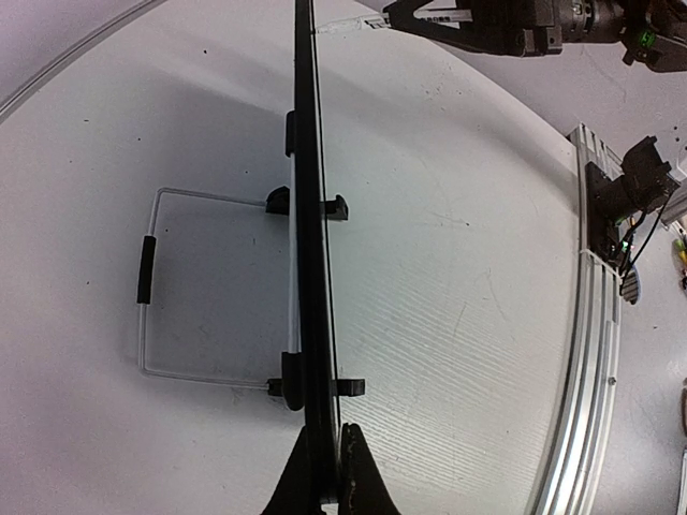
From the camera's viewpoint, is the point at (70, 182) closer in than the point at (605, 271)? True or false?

True.

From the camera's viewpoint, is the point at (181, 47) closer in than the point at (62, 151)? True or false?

False.

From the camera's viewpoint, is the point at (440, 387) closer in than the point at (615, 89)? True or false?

True.

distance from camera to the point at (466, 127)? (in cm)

46.3 cm.

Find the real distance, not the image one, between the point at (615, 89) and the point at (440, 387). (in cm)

59.8 cm.

